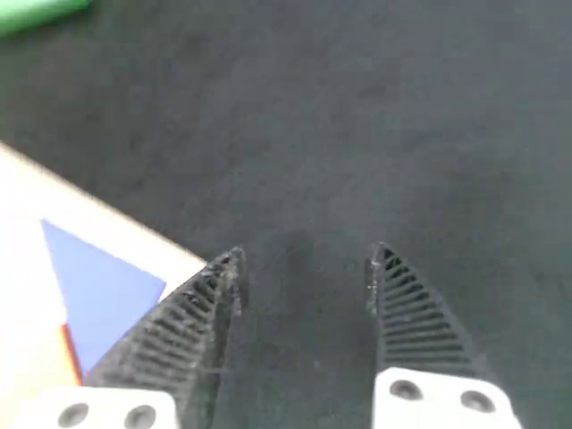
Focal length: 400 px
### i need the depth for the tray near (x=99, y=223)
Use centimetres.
about 13.9 centimetres

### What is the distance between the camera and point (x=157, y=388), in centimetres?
about 7.9 centimetres

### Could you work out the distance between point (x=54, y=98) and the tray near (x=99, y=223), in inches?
about 1.8 inches

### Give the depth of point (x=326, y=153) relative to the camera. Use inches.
about 6.3 inches

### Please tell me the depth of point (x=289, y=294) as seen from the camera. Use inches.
about 6.1 inches

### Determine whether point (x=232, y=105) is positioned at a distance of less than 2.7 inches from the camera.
no

